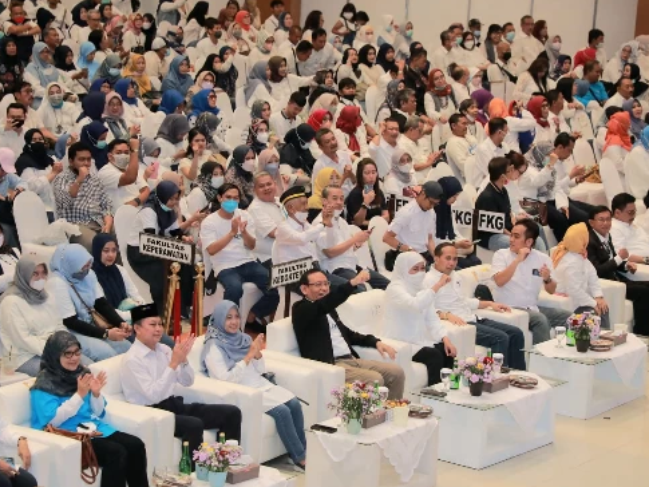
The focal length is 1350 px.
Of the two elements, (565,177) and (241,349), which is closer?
(241,349)

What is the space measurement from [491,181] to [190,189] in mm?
2533

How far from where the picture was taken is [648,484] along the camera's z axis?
25.5 feet

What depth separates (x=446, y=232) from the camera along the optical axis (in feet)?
36.6

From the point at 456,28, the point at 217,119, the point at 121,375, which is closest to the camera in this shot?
the point at 121,375

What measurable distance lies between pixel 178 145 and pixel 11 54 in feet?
9.78

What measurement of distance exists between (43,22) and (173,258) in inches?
295

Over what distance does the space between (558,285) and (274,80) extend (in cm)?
555

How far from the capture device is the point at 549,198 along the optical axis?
1248cm

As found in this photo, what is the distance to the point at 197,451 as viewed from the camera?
6450mm

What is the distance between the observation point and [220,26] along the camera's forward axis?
16.6m

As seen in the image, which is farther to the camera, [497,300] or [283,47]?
[283,47]

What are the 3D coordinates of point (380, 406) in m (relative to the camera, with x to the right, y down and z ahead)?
(0.31, 0.88, 7.32)

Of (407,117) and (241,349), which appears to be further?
(407,117)

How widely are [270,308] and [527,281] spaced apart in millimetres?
1909

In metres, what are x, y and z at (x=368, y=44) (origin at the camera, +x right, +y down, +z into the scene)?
(0.55, -2.49, 16.84)

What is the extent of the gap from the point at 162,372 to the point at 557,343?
10.4 feet

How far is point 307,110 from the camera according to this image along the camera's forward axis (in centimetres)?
1426

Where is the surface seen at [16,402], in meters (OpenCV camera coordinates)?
(-1.56, 0.80, 6.80)

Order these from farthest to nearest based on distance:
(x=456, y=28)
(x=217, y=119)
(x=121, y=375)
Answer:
(x=456, y=28)
(x=217, y=119)
(x=121, y=375)

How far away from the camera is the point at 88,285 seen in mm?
8324

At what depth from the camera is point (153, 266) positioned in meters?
9.57

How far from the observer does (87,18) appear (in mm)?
15688
